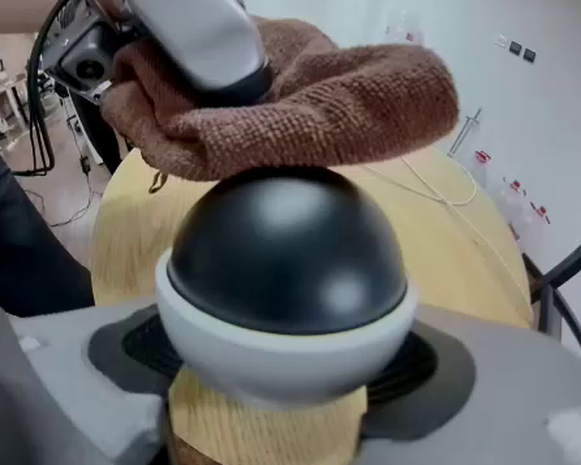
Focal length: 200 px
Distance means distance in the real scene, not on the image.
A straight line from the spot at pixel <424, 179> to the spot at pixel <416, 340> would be 0.26 meters long.
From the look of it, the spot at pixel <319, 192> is 0.06 meters from the camera.
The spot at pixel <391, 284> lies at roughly 0.07 meters from the camera.
